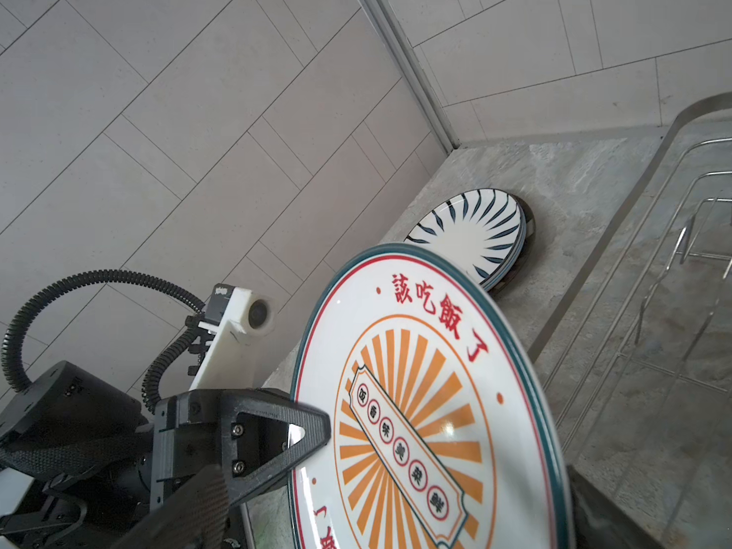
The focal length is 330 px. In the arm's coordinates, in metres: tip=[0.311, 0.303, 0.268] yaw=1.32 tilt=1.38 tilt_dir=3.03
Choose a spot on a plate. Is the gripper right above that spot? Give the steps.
Plate: at (435, 484)
Going straight down, the gripper lands at: (450, 534)
Gap right in the image ≈ -0.003 m
Gap up in the image ≈ 0.016 m
Image right, in the arm's axes = (cos(yaw), sin(yaw)) = (cos(1.32), sin(1.32)) = (0.248, 0.969)
Image up, in the arm's axes = (-sin(yaw), cos(yaw)) = (-0.969, 0.248)
Move = gap right · image right + gap up · image up = -0.003 · (0.248, 0.969) + 0.016 · (-0.969, 0.248) = (-0.016, 0.001) m
New position = tip + move = (0.311, 0.303) + (-0.016, 0.001) = (0.295, 0.304) m
Distance to move = √((-0.016)² + 0.001²) = 0.016 m
Lined up (within 0.02 m)? 0.016 < 0.02, so yes
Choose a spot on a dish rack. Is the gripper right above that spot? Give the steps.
Dish rack: at (710, 376)
Going straight down, the gripper lands at: (450, 534)
Gap right in the image ≈ 0.149 m
Gap up in the image ≈ 0.119 m
Image right, in the arm's axes = (cos(yaw), sin(yaw)) = (cos(1.32), sin(1.32)) = (0.248, 0.969)
Image up, in the arm's axes = (-sin(yaw), cos(yaw)) = (-0.969, 0.248)
Move = gap right · image right + gap up · image up = 0.149 · (0.248, 0.969) + 0.119 · (-0.969, 0.248) = (-0.078, 0.174) m
New position = tip + move = (0.311, 0.303) + (-0.078, 0.174) = (0.233, 0.477) m
Distance to move = √((-0.078)² + 0.174²) = 0.191 m
Lined up (within 0.02 m)? 0.191 ≥ 0.02, so no
